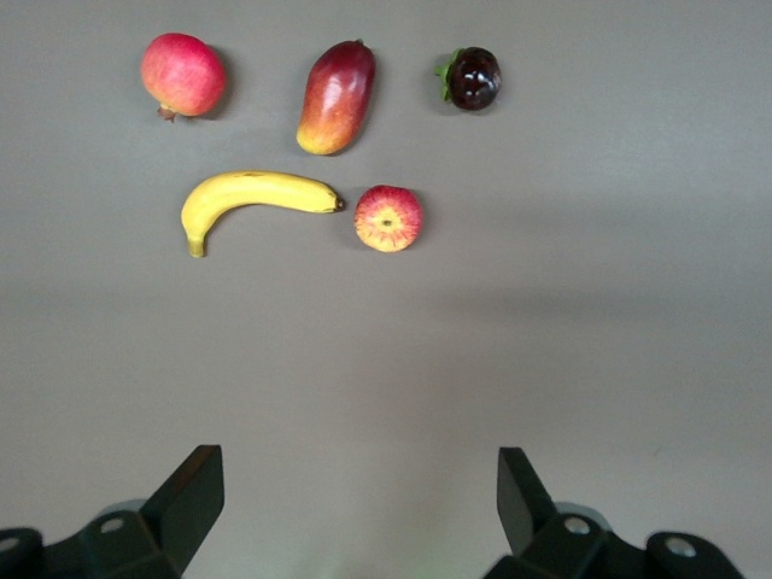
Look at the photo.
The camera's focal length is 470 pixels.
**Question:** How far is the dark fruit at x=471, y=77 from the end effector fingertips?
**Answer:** Approx. 42.7 cm

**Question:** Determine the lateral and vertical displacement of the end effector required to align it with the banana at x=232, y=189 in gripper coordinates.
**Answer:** Left 16.6 cm, up 14.7 cm

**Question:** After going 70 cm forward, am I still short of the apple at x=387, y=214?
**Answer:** Nope

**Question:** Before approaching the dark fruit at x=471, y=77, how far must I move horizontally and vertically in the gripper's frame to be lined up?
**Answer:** Right 9.2 cm, up 25.4 cm

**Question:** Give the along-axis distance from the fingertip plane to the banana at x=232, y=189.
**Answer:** Approx. 36.8 cm

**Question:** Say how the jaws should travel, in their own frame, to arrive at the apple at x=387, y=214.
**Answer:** Right 0.7 cm, up 11.8 cm, forward 34.2 cm

